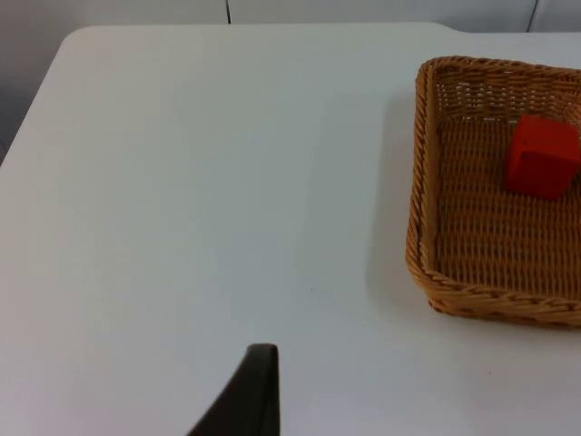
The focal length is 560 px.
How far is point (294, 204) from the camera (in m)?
0.54
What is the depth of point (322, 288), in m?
0.48
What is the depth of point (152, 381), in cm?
42.5
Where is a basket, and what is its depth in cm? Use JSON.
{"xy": [420, 227], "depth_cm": 43.4}
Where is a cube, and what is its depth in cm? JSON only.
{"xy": [543, 156], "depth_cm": 48.3}
